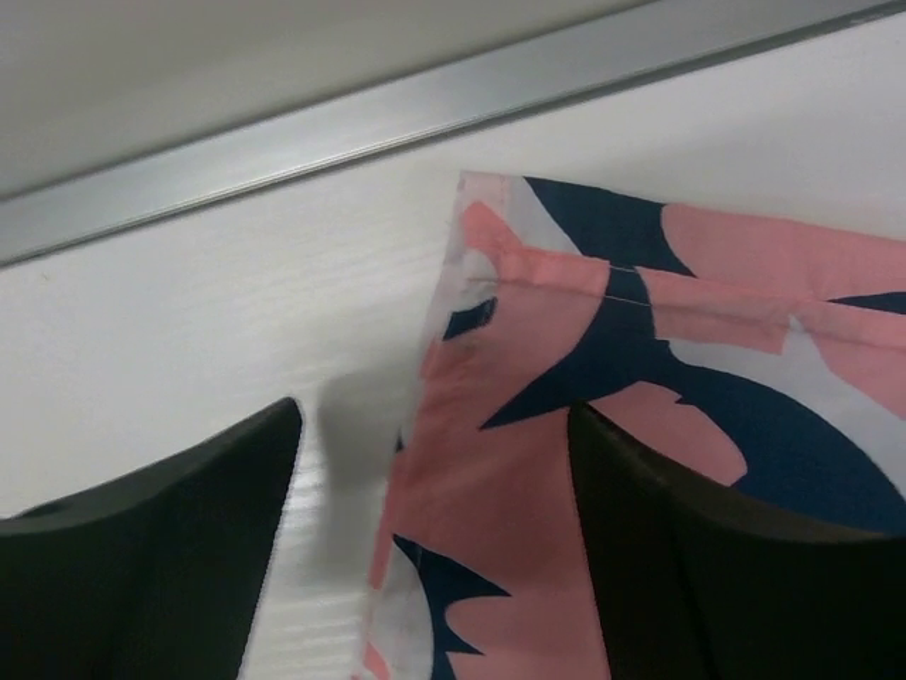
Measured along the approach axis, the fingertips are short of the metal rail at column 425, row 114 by 77 millimeters.
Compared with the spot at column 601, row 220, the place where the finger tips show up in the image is lower.
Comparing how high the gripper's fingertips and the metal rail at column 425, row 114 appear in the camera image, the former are lower.
